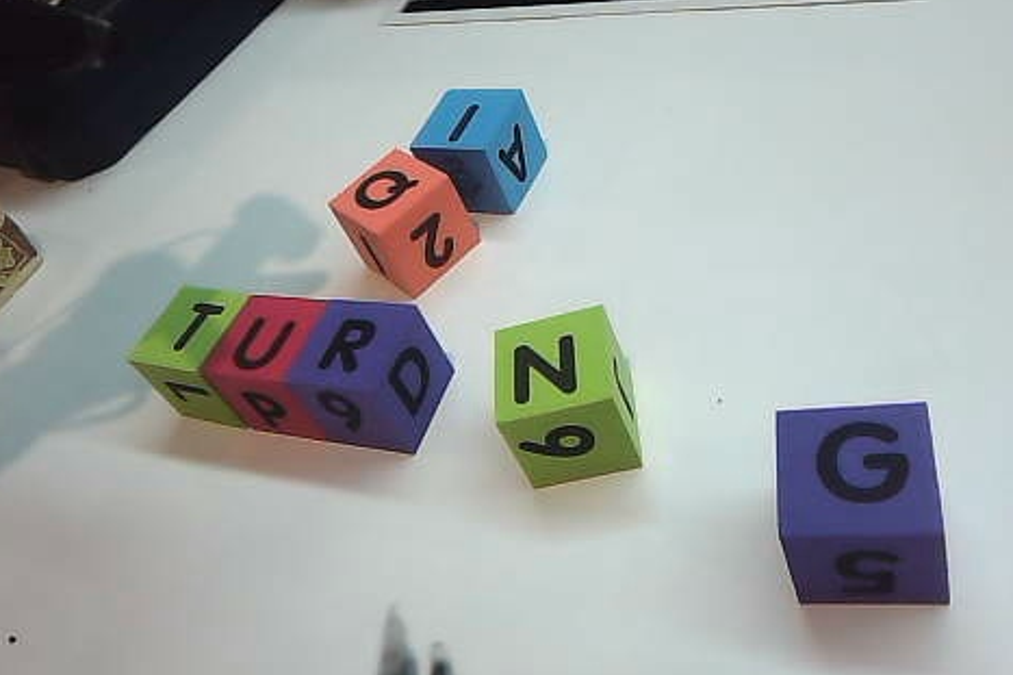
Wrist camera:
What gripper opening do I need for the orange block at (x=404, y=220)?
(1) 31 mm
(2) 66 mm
2
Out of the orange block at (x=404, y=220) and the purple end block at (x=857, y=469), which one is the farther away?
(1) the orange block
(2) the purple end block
1
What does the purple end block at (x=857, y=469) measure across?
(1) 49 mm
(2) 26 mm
1
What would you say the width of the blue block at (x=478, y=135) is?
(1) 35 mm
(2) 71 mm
2
